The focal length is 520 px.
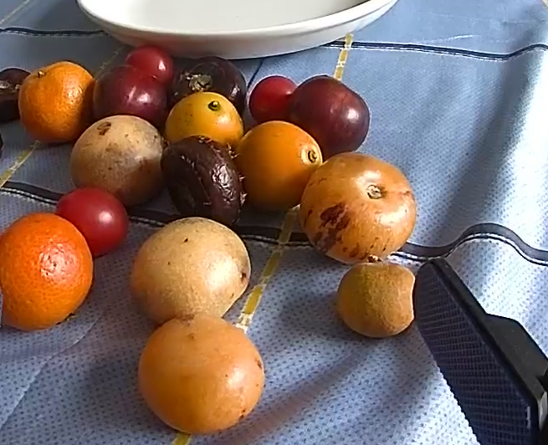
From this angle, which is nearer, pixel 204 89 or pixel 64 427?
pixel 64 427

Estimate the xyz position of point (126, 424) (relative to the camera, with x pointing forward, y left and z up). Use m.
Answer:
(0.159, 0.046, -0.069)

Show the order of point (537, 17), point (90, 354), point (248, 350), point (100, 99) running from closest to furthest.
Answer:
point (248, 350) → point (90, 354) → point (100, 99) → point (537, 17)

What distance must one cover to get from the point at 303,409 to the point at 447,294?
0.259 ft

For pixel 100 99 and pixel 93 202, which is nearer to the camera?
pixel 93 202

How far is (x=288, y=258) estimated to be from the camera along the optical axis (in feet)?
0.691

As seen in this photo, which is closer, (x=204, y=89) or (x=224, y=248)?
(x=224, y=248)

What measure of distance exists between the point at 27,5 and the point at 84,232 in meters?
0.345

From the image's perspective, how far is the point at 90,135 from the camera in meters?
0.220

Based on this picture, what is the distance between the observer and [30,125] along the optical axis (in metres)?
0.254

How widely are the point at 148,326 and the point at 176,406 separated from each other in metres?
0.048

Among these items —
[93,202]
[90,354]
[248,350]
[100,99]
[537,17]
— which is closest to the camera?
[248,350]

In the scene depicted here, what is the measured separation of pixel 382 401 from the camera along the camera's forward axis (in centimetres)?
16.2

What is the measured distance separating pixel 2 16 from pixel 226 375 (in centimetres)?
42.7

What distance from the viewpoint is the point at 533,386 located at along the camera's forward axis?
2.91 inches

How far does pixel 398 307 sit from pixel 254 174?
8.0cm

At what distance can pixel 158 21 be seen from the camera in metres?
0.360

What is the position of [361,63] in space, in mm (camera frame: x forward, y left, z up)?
(307, -56, 97)

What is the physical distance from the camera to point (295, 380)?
0.172m

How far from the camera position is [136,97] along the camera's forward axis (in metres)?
0.246

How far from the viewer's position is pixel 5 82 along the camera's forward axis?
0.944 ft

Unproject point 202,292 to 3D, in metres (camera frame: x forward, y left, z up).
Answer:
(0.175, 0.024, -0.024)

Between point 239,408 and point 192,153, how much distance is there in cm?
10.3
